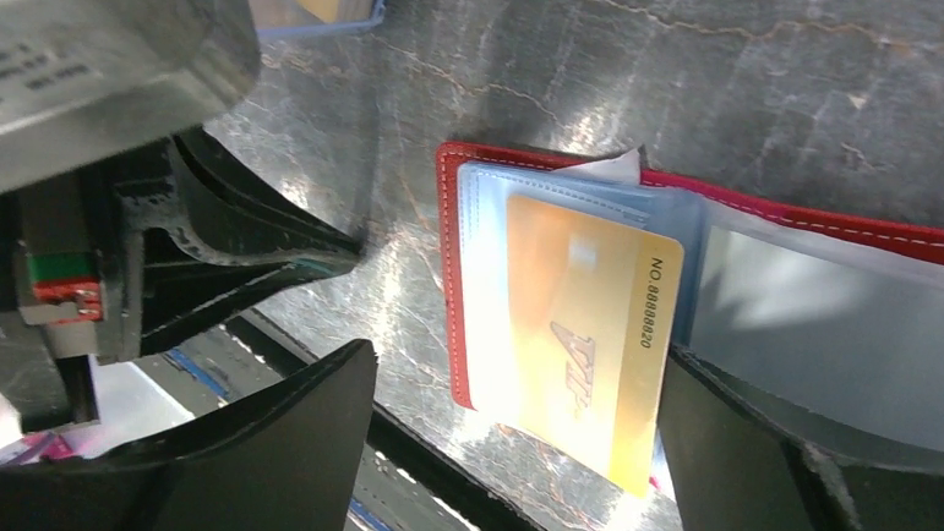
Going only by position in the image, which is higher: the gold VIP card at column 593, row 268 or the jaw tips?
The gold VIP card at column 593, row 268 is higher in the image.
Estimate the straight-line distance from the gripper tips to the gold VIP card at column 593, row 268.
Distance is 1.3 in.
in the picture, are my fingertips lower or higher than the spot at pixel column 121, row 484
The fingertips are higher in the picture.
